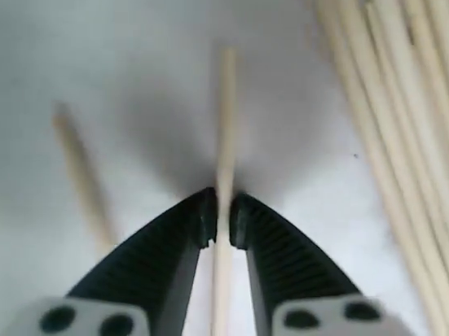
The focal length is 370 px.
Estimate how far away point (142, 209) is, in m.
0.153
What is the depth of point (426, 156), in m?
0.138
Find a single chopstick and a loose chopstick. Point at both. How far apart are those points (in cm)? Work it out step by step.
Single chopstick: at (226, 116), depth ≈ 13.9 cm
Loose chopstick: at (82, 173), depth ≈ 14.8 cm
Offset across the image ≈ 6.2 cm
Depth offset = 14.8 - 13.9 = 0.9 cm
Total distance = √(offset across the image² + depth offset²) = √(6.2² + 0.9²) = 6.3 cm
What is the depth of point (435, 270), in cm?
15.1
